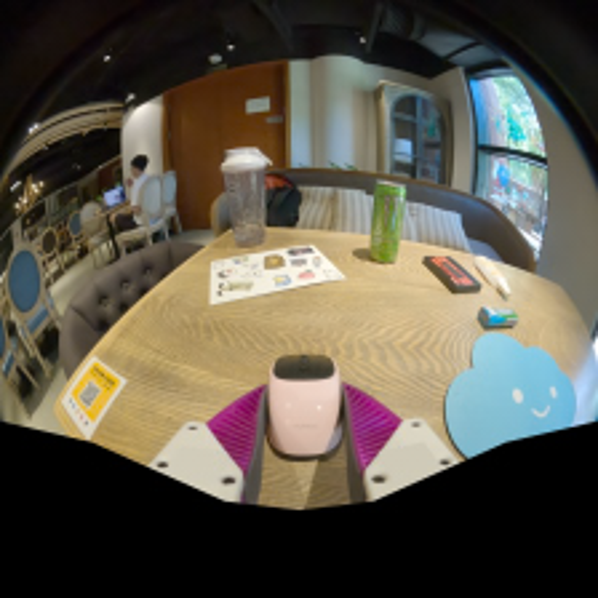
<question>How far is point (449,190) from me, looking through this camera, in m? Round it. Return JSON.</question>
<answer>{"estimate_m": 1.14}</answer>
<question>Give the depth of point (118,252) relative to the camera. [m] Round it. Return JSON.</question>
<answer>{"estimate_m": 2.05}</answer>
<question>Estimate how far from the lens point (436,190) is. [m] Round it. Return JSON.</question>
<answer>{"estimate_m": 1.16}</answer>
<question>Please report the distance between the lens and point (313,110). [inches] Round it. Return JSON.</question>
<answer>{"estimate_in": 83}</answer>
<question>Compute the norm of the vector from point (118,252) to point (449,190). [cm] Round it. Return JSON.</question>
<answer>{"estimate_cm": 319}</answer>
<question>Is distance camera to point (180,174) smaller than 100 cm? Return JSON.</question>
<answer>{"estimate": false}</answer>
